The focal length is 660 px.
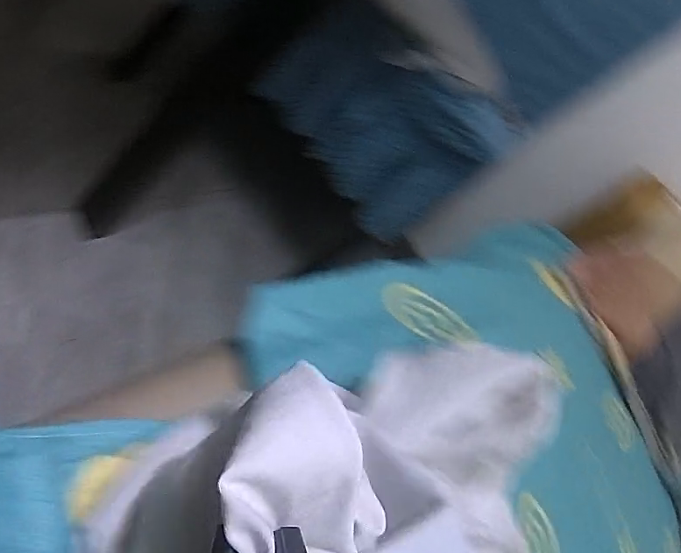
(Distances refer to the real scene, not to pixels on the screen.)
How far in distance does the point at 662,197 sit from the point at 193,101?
795 mm

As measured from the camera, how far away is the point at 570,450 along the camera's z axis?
23.96 inches

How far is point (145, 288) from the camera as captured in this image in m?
0.883

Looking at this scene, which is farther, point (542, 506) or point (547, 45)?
point (547, 45)

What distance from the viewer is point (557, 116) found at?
121.0cm

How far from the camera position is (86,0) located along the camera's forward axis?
113.8cm

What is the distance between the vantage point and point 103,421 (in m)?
0.259

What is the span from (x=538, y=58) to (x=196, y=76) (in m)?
0.713

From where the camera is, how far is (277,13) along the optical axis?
25.37 inches

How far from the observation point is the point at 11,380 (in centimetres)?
66.0

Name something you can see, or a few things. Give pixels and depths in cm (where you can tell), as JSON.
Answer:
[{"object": "teal bedspread", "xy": [585, 441], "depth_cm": 65.6}, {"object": "white garment", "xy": [296, 467]}]

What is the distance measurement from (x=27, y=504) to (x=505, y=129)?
944 millimetres

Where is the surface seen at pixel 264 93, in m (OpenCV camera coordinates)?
(-0.110, -0.284, 0.980)

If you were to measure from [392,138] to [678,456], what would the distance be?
614 millimetres

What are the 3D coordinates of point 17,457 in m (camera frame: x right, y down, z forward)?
(-0.115, 0.062, 0.207)

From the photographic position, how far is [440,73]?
85.3cm

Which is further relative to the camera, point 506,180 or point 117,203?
point 506,180

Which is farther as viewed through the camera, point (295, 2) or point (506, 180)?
point (506, 180)
